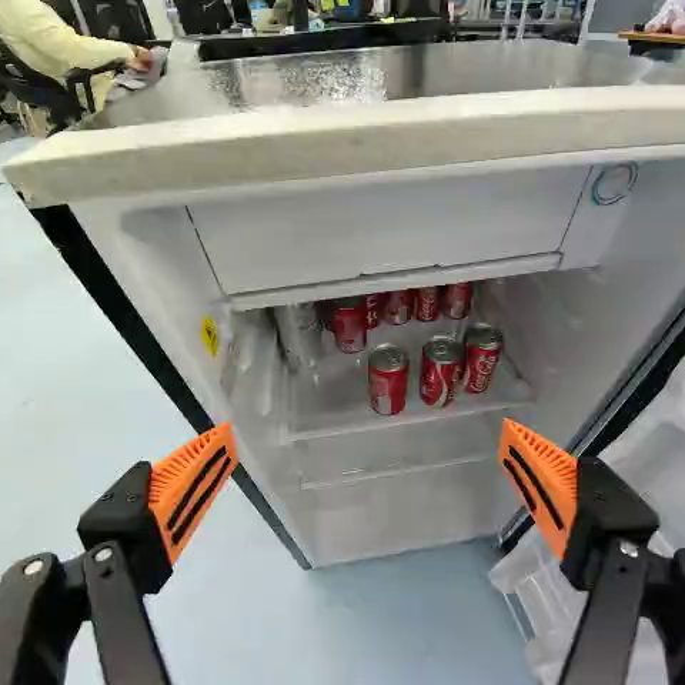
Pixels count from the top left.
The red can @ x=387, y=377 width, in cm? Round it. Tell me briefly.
Just about 5 centimeters.
